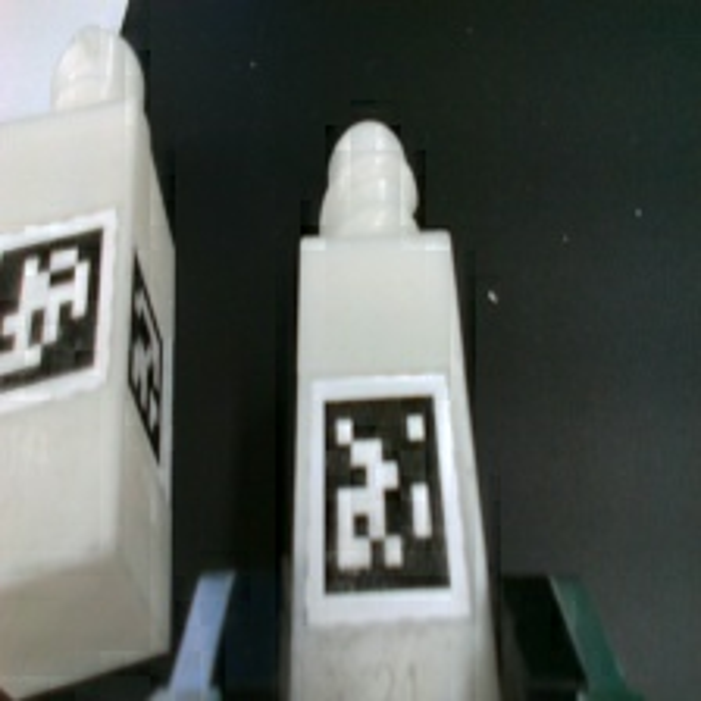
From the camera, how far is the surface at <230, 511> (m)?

0.111 meters.

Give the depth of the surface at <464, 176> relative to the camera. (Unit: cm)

14.7 centimeters.

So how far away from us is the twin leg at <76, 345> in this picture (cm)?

8.8 centimeters.

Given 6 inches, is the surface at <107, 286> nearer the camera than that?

Yes.

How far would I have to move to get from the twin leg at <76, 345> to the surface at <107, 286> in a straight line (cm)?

0.9 centimeters.

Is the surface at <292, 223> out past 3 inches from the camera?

Yes.

